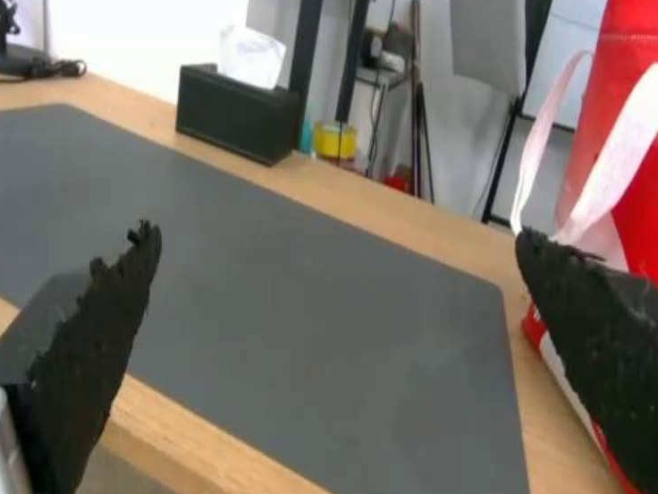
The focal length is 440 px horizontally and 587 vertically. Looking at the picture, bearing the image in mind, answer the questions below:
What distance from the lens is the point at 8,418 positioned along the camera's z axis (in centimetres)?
6.5

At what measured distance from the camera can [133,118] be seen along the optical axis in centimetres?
79.2

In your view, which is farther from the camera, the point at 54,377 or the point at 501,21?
the point at 501,21

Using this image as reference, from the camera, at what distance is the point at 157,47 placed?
0.954m

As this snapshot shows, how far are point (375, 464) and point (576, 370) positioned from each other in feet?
0.799

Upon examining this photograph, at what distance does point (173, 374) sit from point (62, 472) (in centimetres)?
28.2

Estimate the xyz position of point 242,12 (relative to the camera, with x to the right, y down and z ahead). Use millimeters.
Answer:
(-178, -361, 881)

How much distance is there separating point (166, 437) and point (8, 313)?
0.172m

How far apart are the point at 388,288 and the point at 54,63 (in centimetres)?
80.5

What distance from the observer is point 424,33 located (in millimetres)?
3022

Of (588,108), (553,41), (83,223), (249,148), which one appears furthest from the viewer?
(553,41)

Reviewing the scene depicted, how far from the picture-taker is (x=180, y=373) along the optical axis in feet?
1.123

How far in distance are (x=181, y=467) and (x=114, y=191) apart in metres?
0.359

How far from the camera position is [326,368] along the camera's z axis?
39.5 centimetres

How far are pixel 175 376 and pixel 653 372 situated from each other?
32.0 cm

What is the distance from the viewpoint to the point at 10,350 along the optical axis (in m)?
0.070

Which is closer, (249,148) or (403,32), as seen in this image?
(249,148)

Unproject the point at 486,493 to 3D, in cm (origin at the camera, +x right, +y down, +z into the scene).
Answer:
(11.9, 14.0, 33.2)

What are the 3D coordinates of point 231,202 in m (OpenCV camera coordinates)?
(-0.140, -0.046, 0.614)

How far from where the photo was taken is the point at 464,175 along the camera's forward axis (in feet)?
10.462

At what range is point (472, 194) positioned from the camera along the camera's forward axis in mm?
3202

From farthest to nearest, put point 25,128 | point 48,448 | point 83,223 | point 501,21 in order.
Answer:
point 501,21 → point 25,128 → point 83,223 → point 48,448
